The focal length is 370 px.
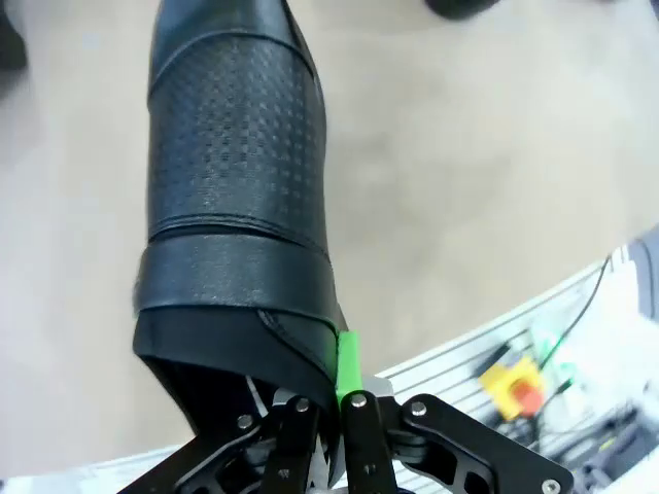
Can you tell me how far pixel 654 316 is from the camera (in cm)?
49.7

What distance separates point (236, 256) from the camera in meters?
0.101

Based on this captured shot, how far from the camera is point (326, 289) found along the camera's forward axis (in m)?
0.120

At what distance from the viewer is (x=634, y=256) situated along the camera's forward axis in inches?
19.47

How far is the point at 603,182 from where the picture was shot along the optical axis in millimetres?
324

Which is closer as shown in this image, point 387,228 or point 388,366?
point 387,228

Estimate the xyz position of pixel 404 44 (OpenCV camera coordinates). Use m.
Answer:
(0.059, -0.174, 0.277)

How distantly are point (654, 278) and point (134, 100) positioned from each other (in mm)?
803

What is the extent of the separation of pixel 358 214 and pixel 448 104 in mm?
123

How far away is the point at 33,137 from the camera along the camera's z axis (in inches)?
9.99

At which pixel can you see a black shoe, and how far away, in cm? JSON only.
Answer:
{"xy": [236, 176], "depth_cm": 10.6}

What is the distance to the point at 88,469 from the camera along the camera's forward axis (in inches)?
18.98

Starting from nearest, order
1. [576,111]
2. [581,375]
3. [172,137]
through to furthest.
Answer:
[172,137]
[576,111]
[581,375]

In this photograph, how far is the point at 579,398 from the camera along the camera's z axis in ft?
1.621

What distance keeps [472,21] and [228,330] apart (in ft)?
1.083

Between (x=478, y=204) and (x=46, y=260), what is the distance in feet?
1.321

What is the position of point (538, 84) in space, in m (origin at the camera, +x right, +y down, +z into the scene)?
(0.195, -0.161, 0.296)
